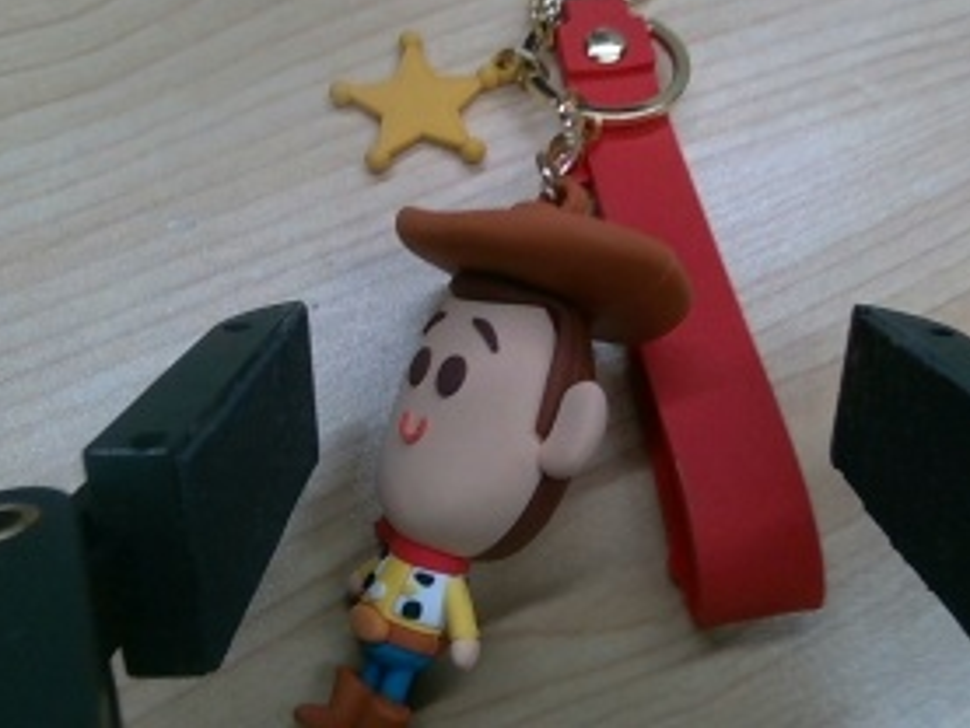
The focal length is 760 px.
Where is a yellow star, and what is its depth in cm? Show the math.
Position in the image: (418, 103)
Edges: (335, 84), (460, 120)
Size in pixels = √((460 - 335)² + (120 - 84)²) = 130 px
Physical size ≈ 2.3 cm
Depth = focal length × physical size / size in pixels = 760 × 2.3 / 130 = 13.4 cm
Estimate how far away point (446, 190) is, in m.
0.130
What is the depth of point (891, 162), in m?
0.136
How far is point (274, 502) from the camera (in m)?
0.081
